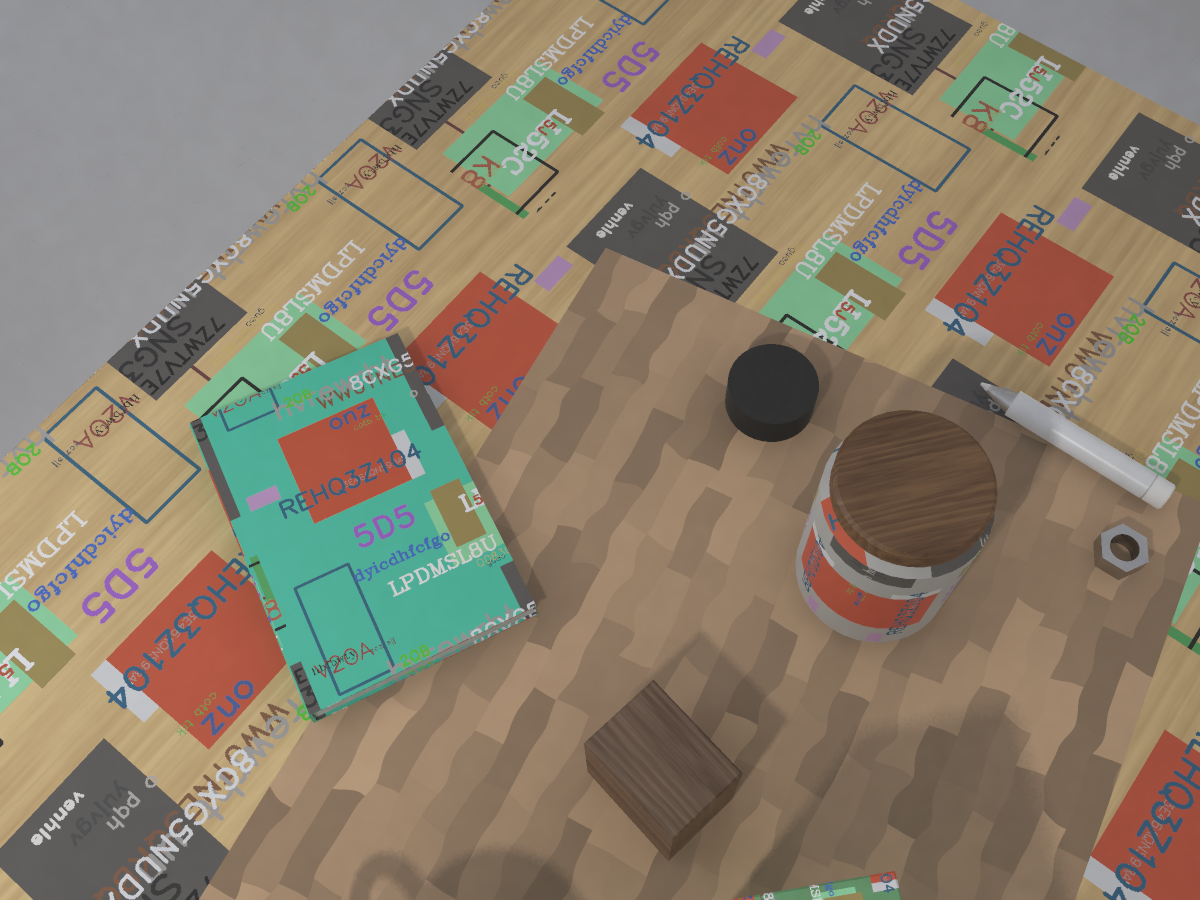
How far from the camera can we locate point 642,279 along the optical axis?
822mm

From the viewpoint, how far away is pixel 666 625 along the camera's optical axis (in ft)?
2.368

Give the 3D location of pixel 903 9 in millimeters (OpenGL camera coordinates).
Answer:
(219, 317, -918)

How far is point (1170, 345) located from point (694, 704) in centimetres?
37.8

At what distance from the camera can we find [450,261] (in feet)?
2.728

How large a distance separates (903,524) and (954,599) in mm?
141

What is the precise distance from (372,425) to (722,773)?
0.979 feet

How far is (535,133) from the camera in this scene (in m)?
0.876

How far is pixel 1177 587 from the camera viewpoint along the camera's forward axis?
726 mm

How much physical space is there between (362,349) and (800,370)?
0.268m

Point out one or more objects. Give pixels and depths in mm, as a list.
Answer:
- cap [771,392]: 757 mm
- book [360,526]: 735 mm

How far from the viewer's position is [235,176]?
193.8 cm

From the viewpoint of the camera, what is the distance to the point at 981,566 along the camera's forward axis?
2.407 feet

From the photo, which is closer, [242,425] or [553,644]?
[553,644]

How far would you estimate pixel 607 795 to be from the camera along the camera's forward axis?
2.236 feet

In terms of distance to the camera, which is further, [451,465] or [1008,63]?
[1008,63]

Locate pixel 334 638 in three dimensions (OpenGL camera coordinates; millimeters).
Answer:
(-147, -104, -706)
